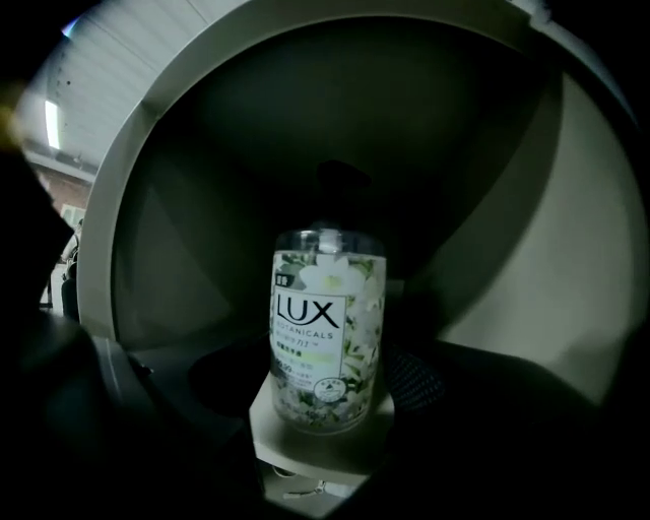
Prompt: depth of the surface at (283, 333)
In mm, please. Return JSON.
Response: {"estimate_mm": 68}

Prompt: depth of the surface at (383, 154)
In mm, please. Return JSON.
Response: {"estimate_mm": 152}

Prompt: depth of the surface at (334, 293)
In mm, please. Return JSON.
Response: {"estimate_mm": 62}

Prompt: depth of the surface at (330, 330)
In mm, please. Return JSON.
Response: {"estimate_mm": 61}

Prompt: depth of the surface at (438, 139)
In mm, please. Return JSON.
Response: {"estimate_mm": 113}

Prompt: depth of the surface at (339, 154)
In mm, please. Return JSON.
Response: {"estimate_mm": 157}

